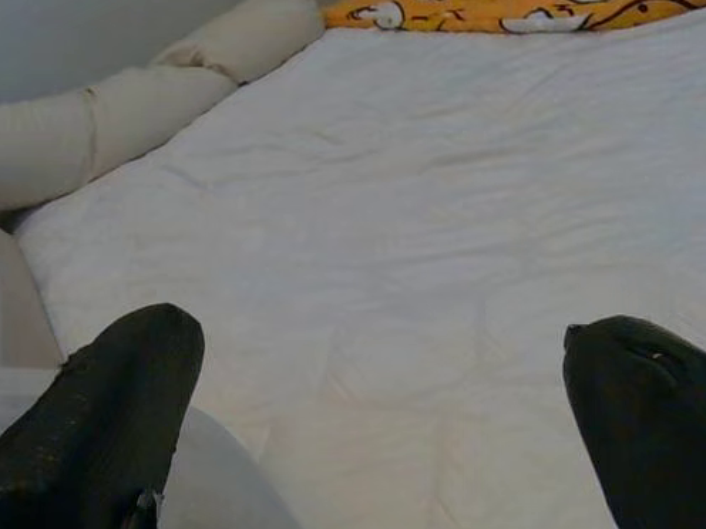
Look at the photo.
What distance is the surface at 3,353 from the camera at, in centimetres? 48.4 centimetres
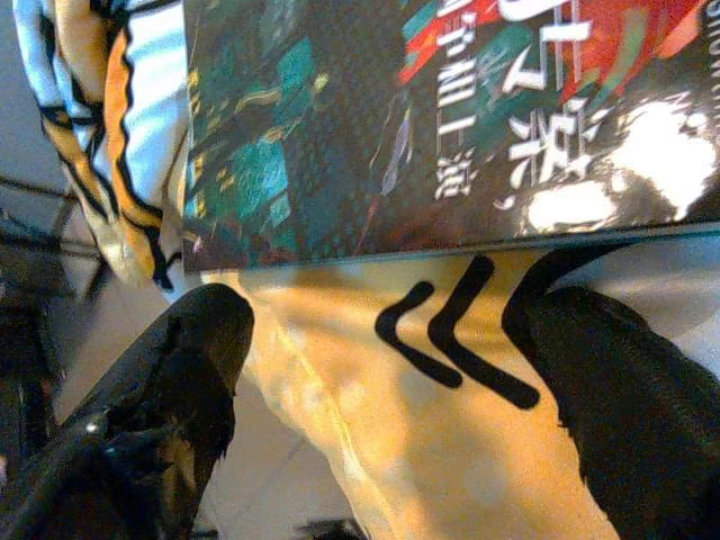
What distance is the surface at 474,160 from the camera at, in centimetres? 8.9 centimetres
